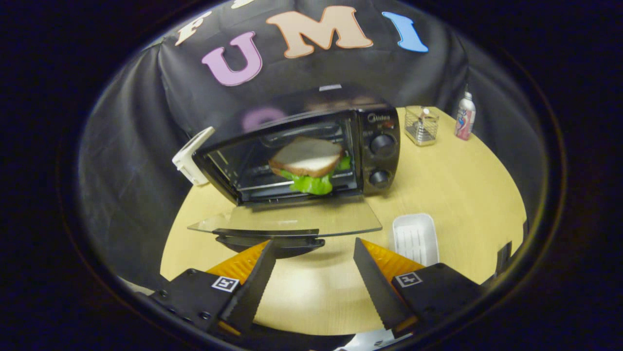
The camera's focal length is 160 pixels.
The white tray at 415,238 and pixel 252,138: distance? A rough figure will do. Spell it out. thirty-one centimetres
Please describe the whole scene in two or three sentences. A black toaster oven stands open on a light wooden table, holding a piece of bread with green leaves beneath it. A white tray, a clear container and a pink bottle with a white cap are on the right side of the table, and a white object stands to the left of the oven. Dark fabric with large colored letters hangs behind the table, and two gripper fingers with orange parts extend from the bottom of the view.
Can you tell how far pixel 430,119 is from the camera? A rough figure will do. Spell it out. thirty centimetres
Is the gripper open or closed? The gripper is open.
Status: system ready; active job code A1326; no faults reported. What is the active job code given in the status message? The active job code is A1326.
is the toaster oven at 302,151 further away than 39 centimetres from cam no
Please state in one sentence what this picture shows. The picture shows a gripper in front of a toaster oven with its door open and a sandwich inside.
